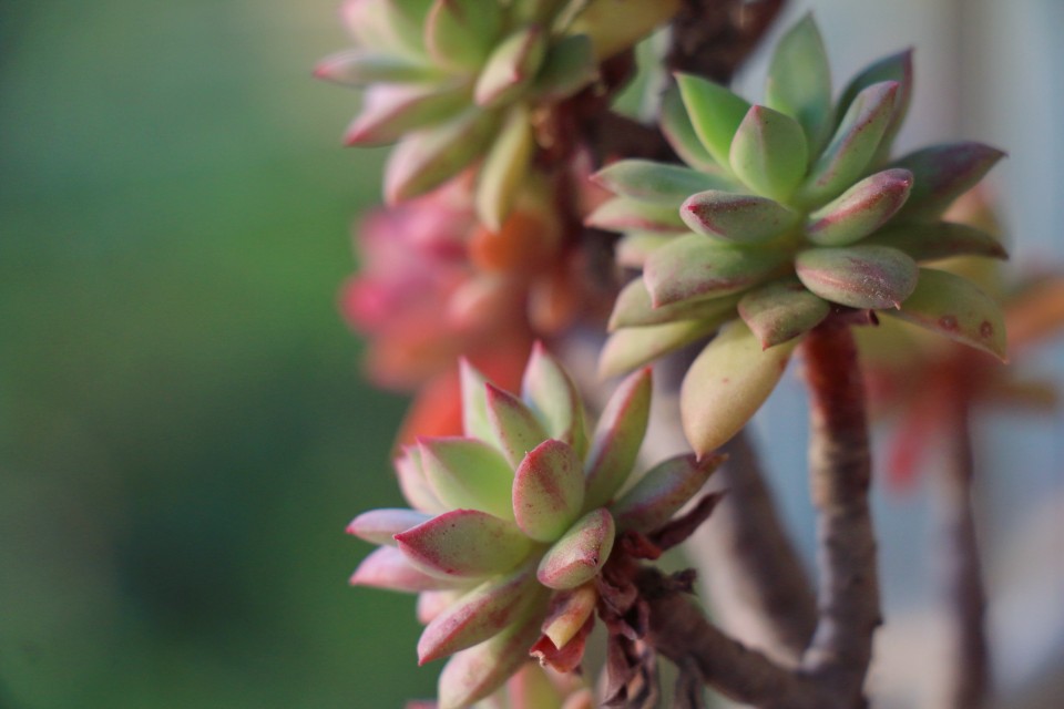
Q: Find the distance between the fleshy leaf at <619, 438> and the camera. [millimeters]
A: 212 millimeters or so.
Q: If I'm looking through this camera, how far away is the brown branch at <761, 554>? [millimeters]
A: Its depth is about 269 millimeters.
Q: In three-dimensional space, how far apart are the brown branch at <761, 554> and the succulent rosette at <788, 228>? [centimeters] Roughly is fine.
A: roughly 8 centimeters
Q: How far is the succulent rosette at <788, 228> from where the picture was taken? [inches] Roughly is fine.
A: It's roughly 8 inches from the lens.
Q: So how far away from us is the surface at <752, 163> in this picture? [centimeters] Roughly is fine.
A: 21 centimeters.
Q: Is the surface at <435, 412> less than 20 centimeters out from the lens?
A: Nope
